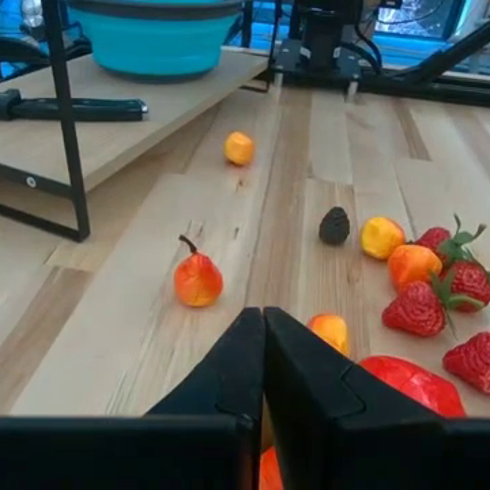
remaining stroke from the gripper tips to the small orange fruit at pixel x=383, y=237 = 20.1 centimeters
the small dark bumpy berry at pixel x=335, y=222 depth along approach from the gripper tips = 22.1 centimeters
the small dark bumpy berry at pixel x=335, y=222 L-R distance from jaws = 7.0 centimeters right
the small orange fruit at pixel x=383, y=237 side-to-side offset from the fingertips = 10.0 centimeters right
